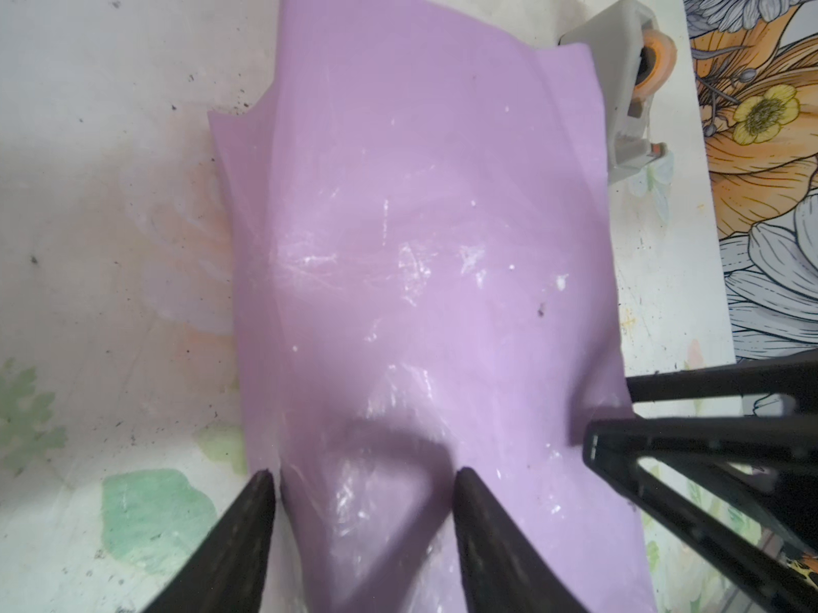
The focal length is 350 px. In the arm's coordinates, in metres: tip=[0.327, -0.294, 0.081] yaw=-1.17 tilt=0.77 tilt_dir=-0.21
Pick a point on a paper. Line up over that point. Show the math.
Paper: at (418, 239)
Spot straight below the gripper: (363, 494)
Offset right in the image ≈ 0.005 m
Offset up in the image ≈ 0.063 m
Image right, in the arm's axes = (cos(yaw), sin(yaw)) = (cos(-1.17), sin(-1.17)) = (0.390, -0.921)
Image up, in the arm's axes = (-sin(yaw), cos(yaw)) = (0.921, 0.390)
Move = offset right × image right + offset up × image up = 0.005 × (0.390, -0.921) + 0.063 × (0.921, 0.390) = (0.060, 0.020) m
New position = tip + move = (0.327, -0.294) + (0.060, 0.020) = (0.387, -0.274) m
Distance to move = √(0.060² + 0.020²) = 0.063 m
Lined up before moving (within 0.02 m)? 0.063 ≥ 0.02, so no
